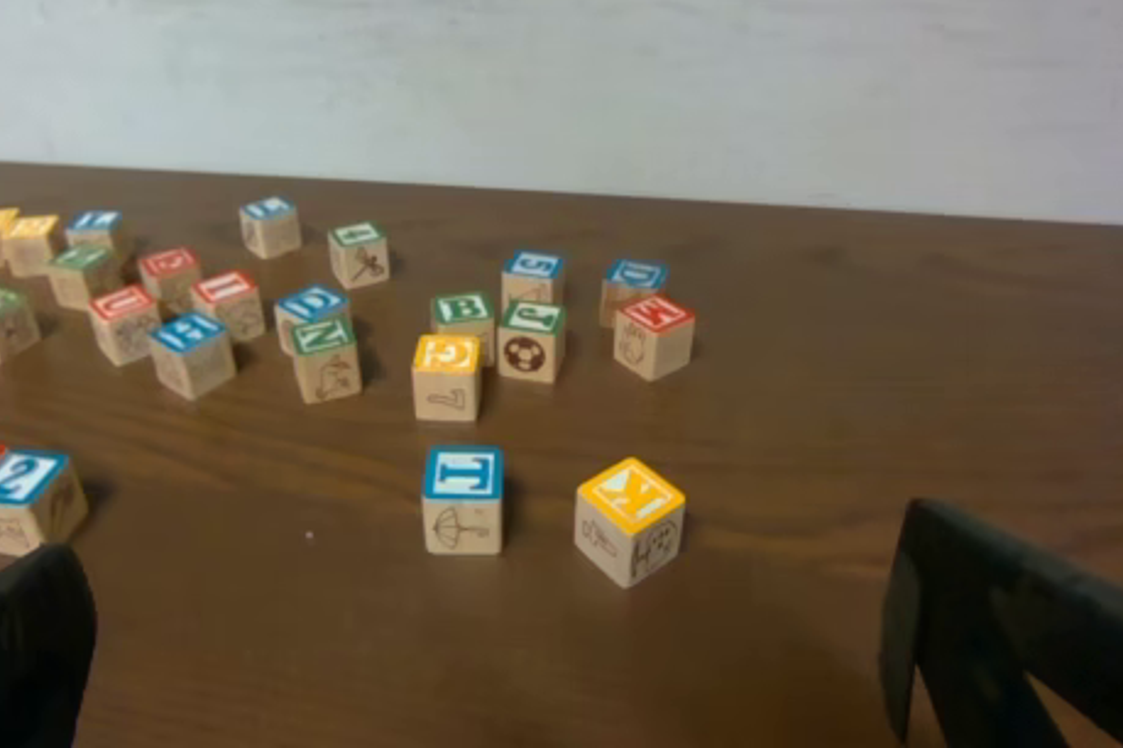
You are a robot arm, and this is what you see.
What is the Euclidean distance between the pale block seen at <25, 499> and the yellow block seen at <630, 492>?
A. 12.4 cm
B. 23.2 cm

B

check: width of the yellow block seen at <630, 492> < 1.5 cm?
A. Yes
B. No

B

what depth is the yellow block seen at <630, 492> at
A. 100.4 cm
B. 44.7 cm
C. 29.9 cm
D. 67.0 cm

C

